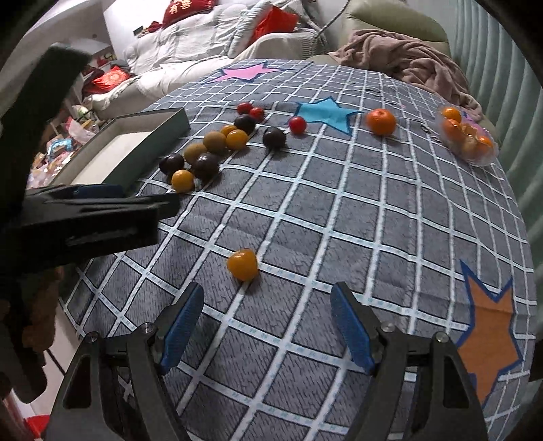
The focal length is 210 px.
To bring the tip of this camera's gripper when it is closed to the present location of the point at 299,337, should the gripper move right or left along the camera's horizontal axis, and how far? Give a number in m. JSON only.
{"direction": "right", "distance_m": 0.019}

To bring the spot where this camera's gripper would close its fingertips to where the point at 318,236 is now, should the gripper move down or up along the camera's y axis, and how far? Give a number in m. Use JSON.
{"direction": "up", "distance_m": 0.033}

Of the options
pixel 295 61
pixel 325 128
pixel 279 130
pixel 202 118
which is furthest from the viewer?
pixel 295 61

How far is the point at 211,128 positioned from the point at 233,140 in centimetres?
7.4

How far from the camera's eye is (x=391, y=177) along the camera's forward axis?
17.4cm

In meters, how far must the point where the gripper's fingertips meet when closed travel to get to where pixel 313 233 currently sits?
0.05

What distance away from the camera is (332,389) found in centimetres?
9.1

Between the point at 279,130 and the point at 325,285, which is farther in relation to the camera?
the point at 279,130

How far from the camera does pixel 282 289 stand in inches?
5.12

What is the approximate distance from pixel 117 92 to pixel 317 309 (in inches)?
95.44

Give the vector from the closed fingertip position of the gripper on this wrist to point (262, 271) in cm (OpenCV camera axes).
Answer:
(-0.4, -1.0, 0.9)

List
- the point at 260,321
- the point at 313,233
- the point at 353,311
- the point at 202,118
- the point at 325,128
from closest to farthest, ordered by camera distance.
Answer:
the point at 353,311 < the point at 260,321 < the point at 313,233 < the point at 325,128 < the point at 202,118

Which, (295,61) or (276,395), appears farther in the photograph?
(295,61)

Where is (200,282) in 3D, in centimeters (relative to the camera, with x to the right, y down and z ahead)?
(-4.6, 3.5, 13.8)

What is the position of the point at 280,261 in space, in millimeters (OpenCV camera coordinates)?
(10, 20, 141)

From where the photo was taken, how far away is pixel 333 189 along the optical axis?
0.566 ft

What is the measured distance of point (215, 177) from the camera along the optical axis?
7.66 inches

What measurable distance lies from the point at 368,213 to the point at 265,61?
0.62 m

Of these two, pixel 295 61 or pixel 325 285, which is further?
pixel 295 61

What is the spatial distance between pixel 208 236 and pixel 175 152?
0.464ft

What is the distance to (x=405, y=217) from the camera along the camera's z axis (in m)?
0.15

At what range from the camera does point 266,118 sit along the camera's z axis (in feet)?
0.83

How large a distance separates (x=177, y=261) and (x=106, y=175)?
20.6 cm

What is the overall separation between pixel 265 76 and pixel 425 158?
1.265 feet

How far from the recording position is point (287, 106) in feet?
0.84

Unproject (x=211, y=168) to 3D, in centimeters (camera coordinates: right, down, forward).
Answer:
(-5.0, -5.9, 18.3)

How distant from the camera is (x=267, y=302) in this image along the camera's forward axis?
0.13 m
